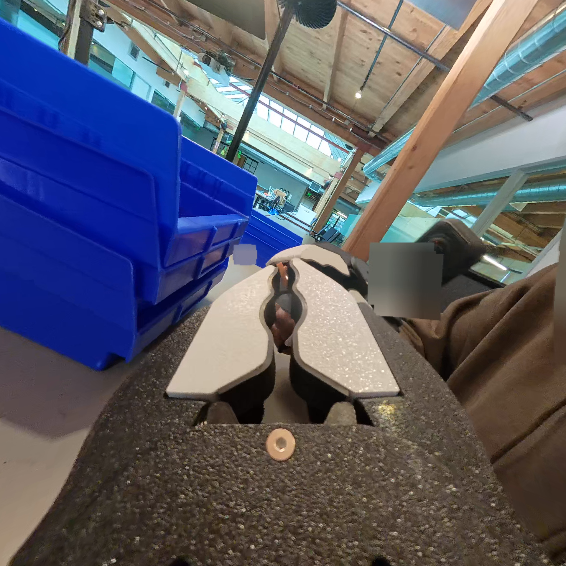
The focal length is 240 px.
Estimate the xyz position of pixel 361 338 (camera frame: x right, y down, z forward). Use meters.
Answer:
(0.026, 0.019, 0.079)

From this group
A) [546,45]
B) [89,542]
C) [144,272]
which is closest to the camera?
[89,542]

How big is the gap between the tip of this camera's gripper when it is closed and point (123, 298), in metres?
0.099

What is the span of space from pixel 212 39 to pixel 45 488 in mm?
6878

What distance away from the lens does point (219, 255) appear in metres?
0.258

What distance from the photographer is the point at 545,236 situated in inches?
148.72

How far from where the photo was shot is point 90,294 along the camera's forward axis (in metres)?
0.148

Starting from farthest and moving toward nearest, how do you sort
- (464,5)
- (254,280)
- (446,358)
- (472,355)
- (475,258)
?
(464,5) → (446,358) → (472,355) → (475,258) → (254,280)

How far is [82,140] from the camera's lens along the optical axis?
0.121 m

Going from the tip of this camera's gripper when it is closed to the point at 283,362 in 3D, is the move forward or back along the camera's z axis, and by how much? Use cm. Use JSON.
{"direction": "forward", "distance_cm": 15.4}

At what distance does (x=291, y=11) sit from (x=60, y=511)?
1801 mm

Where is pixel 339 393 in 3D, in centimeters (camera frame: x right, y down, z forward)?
(1.5, 3.0, 6.4)

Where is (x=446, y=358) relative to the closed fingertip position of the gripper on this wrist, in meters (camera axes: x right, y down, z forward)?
(0.240, 0.120, 0.203)

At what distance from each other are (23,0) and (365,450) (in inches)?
351.17

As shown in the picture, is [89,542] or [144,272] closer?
[89,542]

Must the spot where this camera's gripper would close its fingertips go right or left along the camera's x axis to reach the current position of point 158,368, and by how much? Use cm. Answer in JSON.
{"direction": "left", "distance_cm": 3.6}

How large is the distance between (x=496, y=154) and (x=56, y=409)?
416.5 centimetres

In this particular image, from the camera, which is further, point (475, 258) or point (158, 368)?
point (475, 258)

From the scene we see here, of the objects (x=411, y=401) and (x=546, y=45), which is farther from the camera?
(x=546, y=45)

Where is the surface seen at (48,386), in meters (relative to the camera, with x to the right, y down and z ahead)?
(-0.152, 0.067, 0.153)

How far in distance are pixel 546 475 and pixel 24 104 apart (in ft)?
1.336

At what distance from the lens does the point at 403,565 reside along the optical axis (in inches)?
1.42

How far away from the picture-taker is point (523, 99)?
282.6 cm

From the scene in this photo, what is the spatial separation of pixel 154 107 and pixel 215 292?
28.2 cm

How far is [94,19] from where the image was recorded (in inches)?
18.44

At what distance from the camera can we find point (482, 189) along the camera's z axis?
369.7 centimetres

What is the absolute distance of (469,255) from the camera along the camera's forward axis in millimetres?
181
